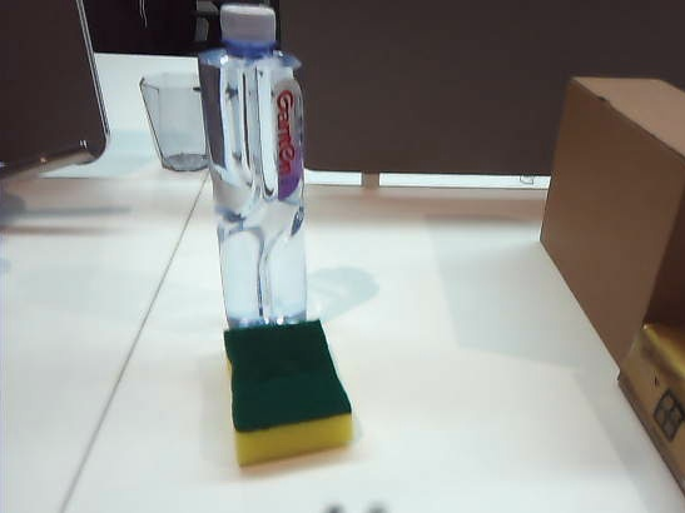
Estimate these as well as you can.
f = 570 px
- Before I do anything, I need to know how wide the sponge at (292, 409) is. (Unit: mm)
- 67 millimeters
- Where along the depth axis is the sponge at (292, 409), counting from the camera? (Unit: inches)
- 14 inches
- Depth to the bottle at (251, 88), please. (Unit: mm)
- 339 millimeters
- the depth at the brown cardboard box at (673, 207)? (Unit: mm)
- 368 millimeters
